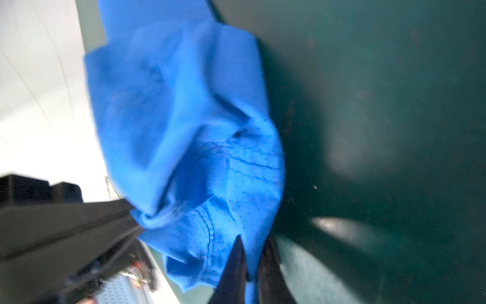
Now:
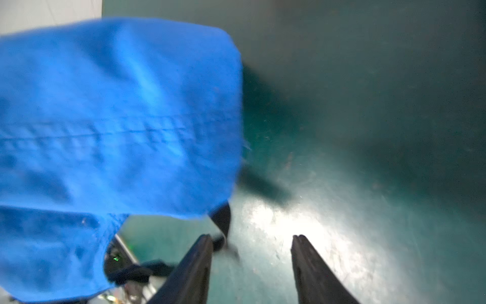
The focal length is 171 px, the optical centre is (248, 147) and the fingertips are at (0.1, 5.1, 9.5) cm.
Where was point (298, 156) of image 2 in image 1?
[302, 106]
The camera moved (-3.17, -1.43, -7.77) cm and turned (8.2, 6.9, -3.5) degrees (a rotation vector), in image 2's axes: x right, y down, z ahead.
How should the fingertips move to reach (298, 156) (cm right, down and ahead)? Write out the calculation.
Match in image 1: (302, 106)
Lens distortion: small, but non-square pixels can throw off triangulation
Depth by eye ~ 16.9 cm
Right of the camera = (x - centre x) * depth / focal length = (298 - 248) * 16.9 / 171 = 4.9 cm
Down from the camera = (y - centre y) * depth / focal length = (156 - 147) * 16.9 / 171 = 0.9 cm
Offset = (right, down, depth) - fingertips = (4.9, 0.9, 16.9) - (0.1, 5.1, 9.5) = (4.8, -4.2, 7.4) cm
Between the fingers? no
